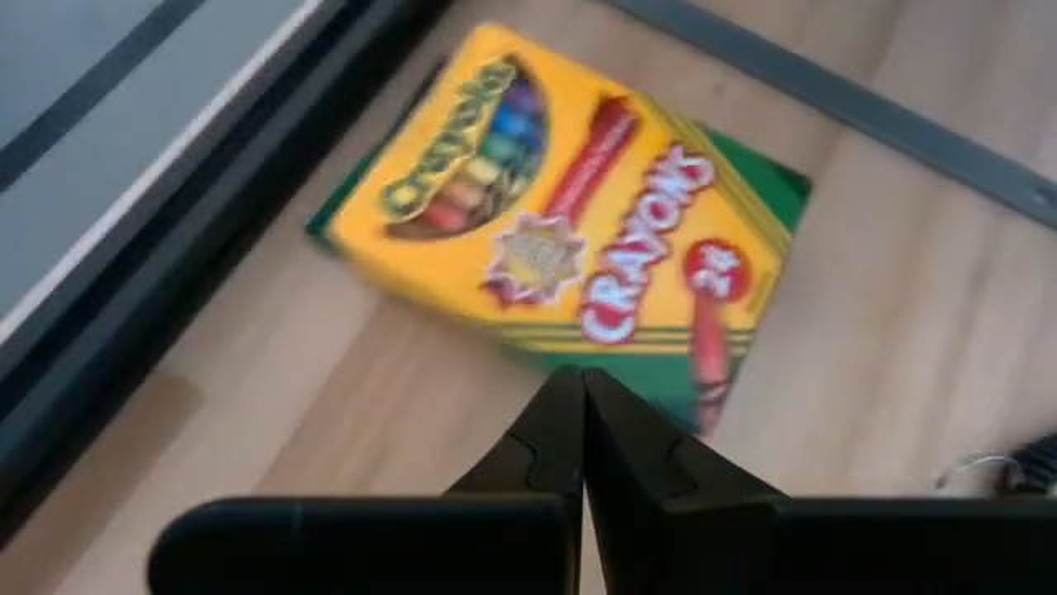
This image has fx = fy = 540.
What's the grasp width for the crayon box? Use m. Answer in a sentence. The breadth of the crayon box is about 0.096 metres.
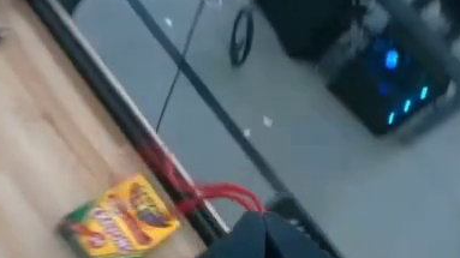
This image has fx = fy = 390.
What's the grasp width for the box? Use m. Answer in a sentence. The breadth of the box is about 0.098 metres.
